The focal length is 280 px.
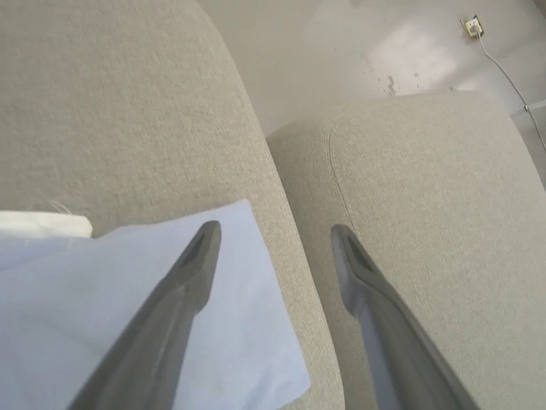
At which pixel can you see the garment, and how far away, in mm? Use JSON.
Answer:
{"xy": [44, 307], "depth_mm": 148}

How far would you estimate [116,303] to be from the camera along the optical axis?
0.17 meters

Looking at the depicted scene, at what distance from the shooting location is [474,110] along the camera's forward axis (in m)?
0.43

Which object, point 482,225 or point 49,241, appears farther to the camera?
point 482,225

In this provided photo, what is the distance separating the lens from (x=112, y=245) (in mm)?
170

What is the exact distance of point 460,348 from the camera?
0.32 metres

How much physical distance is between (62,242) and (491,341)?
44.7cm

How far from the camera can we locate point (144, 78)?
0.700 ft

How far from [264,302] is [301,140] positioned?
0.609ft

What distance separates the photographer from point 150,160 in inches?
7.81

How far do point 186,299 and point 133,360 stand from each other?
0.071 feet

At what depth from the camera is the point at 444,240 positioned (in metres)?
0.34

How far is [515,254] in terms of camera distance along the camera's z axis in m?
0.38

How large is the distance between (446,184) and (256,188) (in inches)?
10.35

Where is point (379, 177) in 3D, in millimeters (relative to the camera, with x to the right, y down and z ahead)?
(123, -31, 326)

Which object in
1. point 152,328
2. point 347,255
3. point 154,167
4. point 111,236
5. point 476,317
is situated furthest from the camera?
point 476,317

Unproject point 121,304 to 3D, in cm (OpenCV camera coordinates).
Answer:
(-9.1, 6.0, 16.6)

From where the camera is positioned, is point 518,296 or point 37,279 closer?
point 37,279
